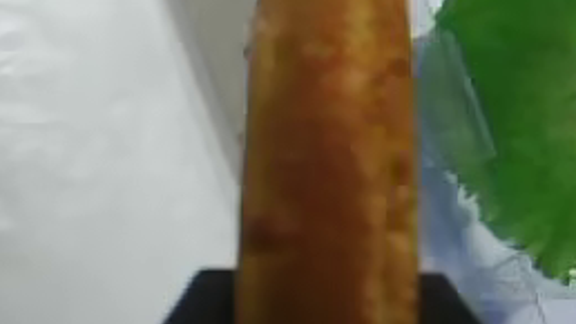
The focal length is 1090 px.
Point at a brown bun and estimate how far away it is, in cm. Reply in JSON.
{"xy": [327, 278], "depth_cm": 9.8}
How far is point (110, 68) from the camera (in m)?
0.273
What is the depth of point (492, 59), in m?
0.326
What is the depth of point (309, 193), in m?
0.100
